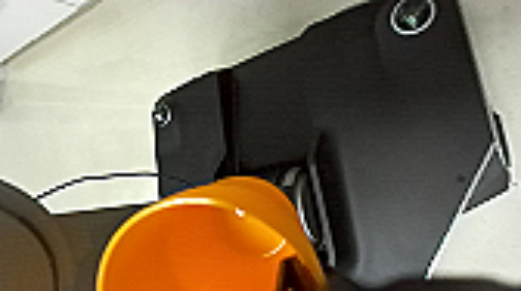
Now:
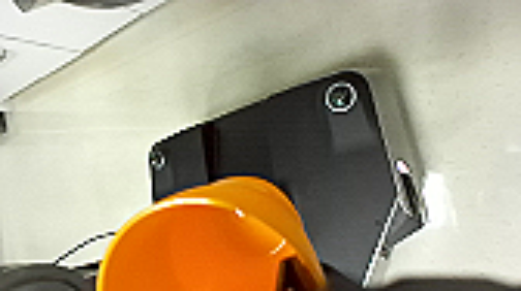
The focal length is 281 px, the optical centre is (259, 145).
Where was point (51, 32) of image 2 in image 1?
out of view
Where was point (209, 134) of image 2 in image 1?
[226, 85]
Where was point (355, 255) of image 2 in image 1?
[426, 223]
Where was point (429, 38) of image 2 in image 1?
out of view
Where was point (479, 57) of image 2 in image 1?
out of view
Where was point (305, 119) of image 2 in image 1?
[358, 49]
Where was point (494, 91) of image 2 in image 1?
out of view
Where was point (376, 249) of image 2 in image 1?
[460, 214]
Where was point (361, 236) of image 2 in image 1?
[437, 199]
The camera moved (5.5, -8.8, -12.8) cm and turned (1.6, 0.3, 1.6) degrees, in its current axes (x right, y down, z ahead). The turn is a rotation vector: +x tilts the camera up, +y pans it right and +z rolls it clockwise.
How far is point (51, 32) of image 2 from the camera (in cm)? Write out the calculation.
Match in image 1: out of view, so can't triangulate
Depth by eye ≈ 114.4 cm
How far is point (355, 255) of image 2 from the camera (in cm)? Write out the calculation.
Match in image 1: (426, 223)
Lens distortion: small
Corrected for the turn = (426, 223) rotated by (-1.6, -0.3, -1.6) degrees = (428, 227)
Shift in x = 428 − 355 = 73 px
Pixels from centre = 428 − 259 = 169 px
Depth = (focal length × move right − pixels from centre × move ahead) ÷ shift = (281 × 5.5 − 169 × (-12.8)) ÷ 73 = (1545.5 − (-2163.2)) ÷ 73 = 3708.7 ÷ 73 = 50.8 cm
